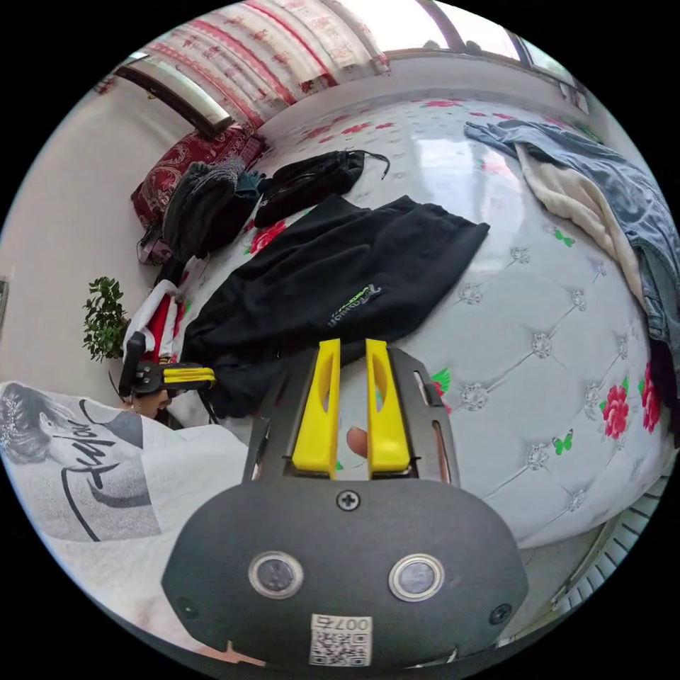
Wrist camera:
Estimate, in the real 3D scene, the distance from the spot at (388, 315) to the spot at (467, 318). In mm, please. Leave out the unit. Answer: 131
Estimate, in the real 3D scene, the distance from the spot at (202, 214) to the spot at (488, 370). In mm, please. Leave out the unit. Answer: 974
Estimate, in the real 3D scene, the distance from the spot at (209, 282) to the spot at (397, 429). In mm, please. Leave out the unit. Answer: 941
How far back from the lens is the spot at (488, 370)? In mm, please. Leave out the unit. Answer: 244
